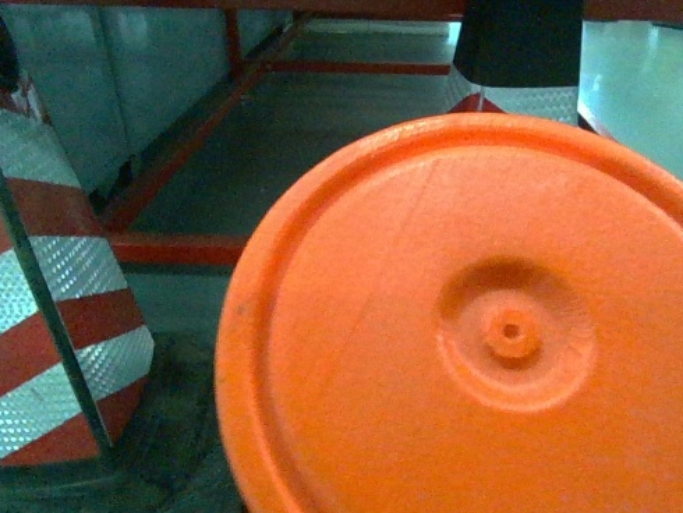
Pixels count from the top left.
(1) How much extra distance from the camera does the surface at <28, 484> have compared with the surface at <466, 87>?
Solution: Around 0.143 metres.
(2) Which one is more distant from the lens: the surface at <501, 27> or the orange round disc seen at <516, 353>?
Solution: The surface at <501, 27>.
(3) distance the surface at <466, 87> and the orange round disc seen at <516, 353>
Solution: Around 0.499 metres.
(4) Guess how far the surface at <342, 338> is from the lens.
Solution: Around 0.075 metres.
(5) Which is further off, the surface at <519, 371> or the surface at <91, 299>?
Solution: The surface at <91, 299>.
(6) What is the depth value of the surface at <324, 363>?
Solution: Around 0.075 metres.
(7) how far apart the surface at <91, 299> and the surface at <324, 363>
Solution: Around 0.637 metres.
